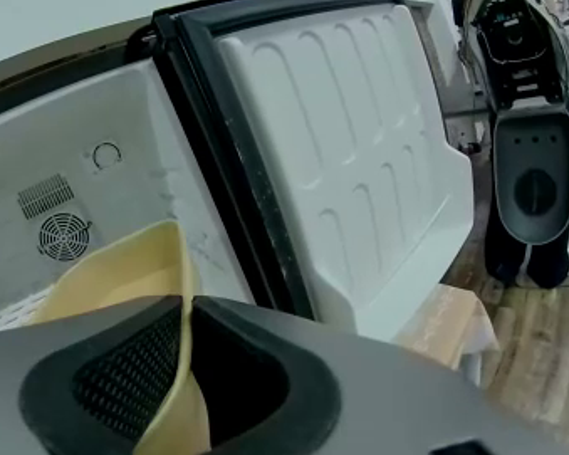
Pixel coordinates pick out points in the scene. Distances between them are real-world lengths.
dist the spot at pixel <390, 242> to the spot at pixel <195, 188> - 28.2 cm
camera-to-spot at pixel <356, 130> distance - 29.3 cm
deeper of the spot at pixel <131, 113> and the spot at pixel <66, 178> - the spot at pixel <66, 178>
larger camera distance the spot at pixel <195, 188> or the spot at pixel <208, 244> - the spot at pixel <208, 244>
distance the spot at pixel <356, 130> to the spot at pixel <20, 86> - 34.8 cm
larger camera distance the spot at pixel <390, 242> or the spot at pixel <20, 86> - the spot at pixel <390, 242>
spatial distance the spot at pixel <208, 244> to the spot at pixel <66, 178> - 26.7 cm
